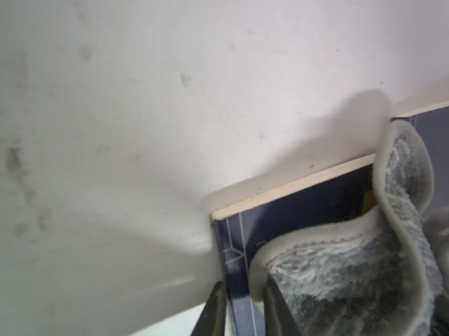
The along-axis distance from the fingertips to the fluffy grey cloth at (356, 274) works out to 0.7 cm.
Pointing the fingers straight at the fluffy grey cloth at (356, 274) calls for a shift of 5.3 cm to the right and 0.1 cm up.
